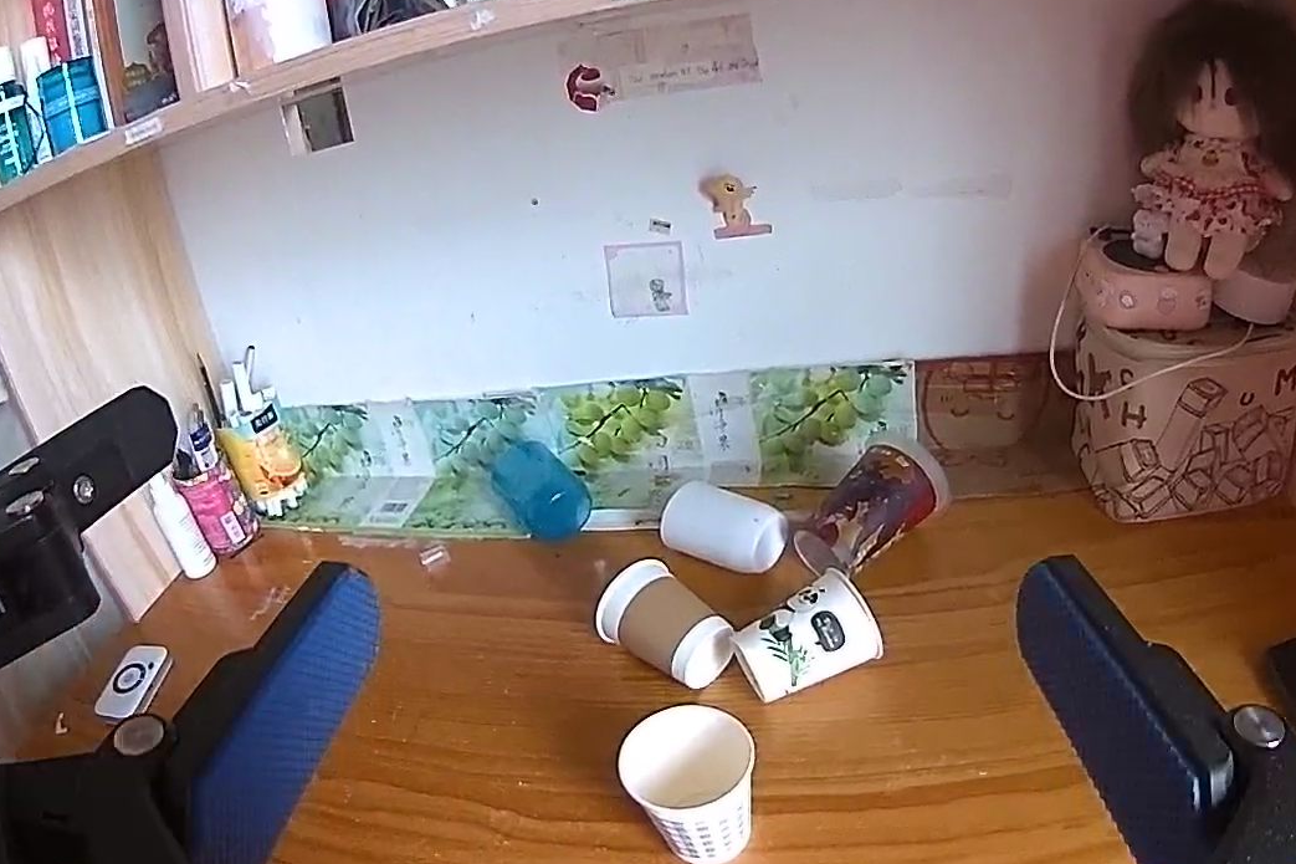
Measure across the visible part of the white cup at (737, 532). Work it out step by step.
Real span ~ 10.3 cm
Edges: (665, 507), (785, 549)
Span in the image = sqrt((785 - 665)**2 + (549 - 507)**2) = 127 px
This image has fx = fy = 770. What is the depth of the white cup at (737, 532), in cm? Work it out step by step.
Depth = focal length * real span / span in the image = 770 * 10.3 / 127 = 62.4 cm
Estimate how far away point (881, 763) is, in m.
0.41
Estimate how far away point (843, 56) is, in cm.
58.4
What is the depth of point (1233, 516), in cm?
53.5
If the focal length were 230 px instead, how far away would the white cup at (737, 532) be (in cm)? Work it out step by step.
Depth = focal length * real span / span in the image = 230 * 10.3 / 127 = 18.7 cm
